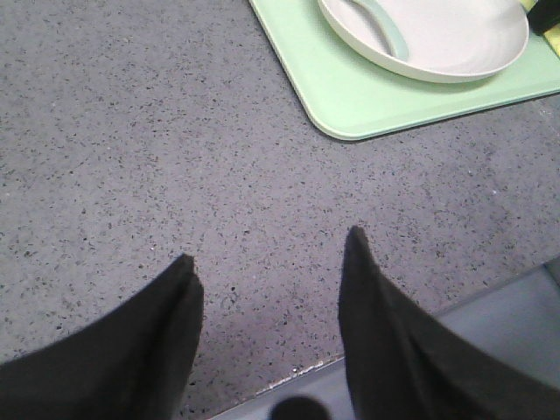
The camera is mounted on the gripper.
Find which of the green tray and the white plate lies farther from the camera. white plate
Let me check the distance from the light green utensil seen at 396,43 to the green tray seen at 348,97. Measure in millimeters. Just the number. 94
